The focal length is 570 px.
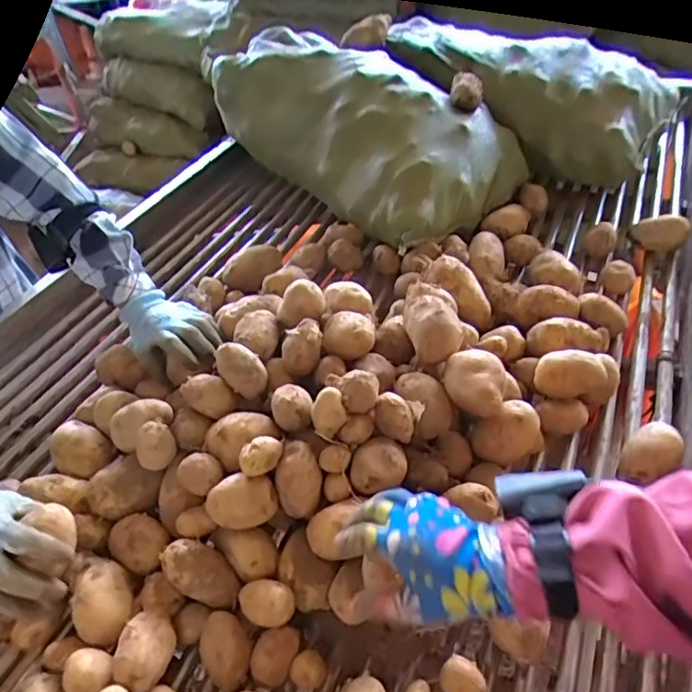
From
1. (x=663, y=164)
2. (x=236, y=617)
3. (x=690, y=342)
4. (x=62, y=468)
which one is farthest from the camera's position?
(x=663, y=164)

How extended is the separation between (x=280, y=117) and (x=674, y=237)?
31.73 inches

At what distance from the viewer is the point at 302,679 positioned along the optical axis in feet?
1.678

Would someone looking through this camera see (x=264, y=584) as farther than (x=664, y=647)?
Yes

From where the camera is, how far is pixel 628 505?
0.395 metres

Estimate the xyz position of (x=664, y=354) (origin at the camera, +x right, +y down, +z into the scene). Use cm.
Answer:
(45.7, 1.3, 82.1)

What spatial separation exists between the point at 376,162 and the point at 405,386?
1.746 ft

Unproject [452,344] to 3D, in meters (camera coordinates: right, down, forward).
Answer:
(0.131, -0.002, 0.704)

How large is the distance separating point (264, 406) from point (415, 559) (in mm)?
303

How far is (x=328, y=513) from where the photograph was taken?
563 millimetres

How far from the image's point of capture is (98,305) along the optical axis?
0.970 m

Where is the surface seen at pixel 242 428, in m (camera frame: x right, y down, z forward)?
(-0.111, 0.088, 0.615)

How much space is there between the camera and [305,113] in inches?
46.74

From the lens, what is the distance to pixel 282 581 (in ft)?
1.857

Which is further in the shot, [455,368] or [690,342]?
[690,342]

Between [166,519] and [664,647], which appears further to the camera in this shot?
[166,519]

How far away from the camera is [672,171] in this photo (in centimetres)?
140.3

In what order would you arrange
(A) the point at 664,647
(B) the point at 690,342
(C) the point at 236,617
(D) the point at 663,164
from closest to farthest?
(A) the point at 664,647 < (C) the point at 236,617 < (B) the point at 690,342 < (D) the point at 663,164

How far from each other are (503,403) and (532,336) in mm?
161

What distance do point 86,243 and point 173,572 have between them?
49.3 centimetres

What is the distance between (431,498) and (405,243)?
55.3 cm

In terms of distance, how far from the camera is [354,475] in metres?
0.589

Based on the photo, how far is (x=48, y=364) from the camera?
0.906 meters
